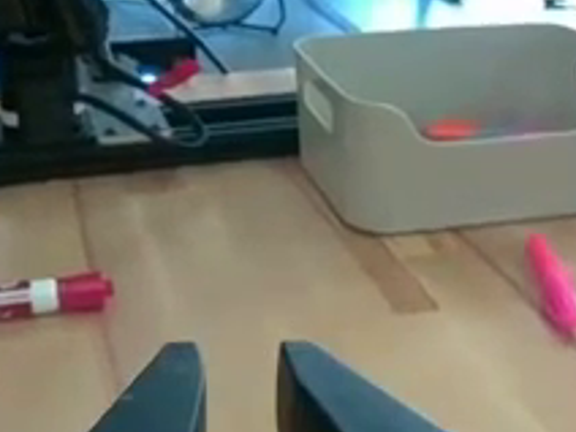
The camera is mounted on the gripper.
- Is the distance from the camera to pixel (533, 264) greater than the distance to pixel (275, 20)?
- No
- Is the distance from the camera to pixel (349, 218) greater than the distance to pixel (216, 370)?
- Yes
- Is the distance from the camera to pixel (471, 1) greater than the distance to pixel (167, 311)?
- Yes
